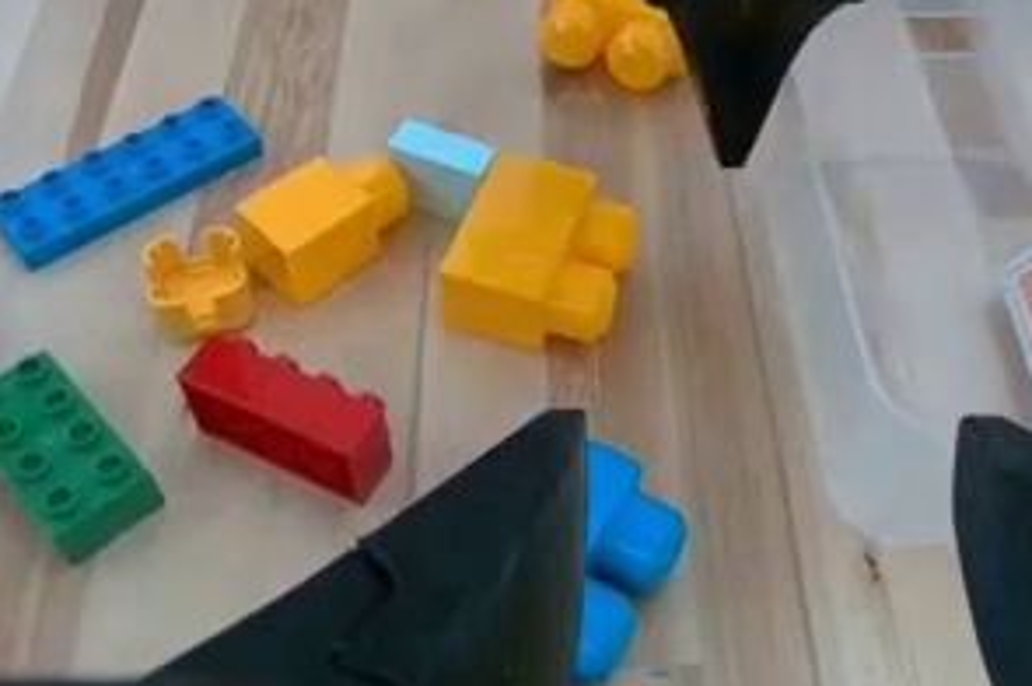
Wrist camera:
Prompt: If a curtain were drawn across the photo starting from the left edge, would the yellow brick at 313,218 be hidden before the centre is?
[1] no
[2] yes
Response: 2

Prompt: Does a rightward nudge carry the yellow brick at 313,218 toward the centre or away from the centre of the image?
[1] away from the centre
[2] toward the centre
Response: 2

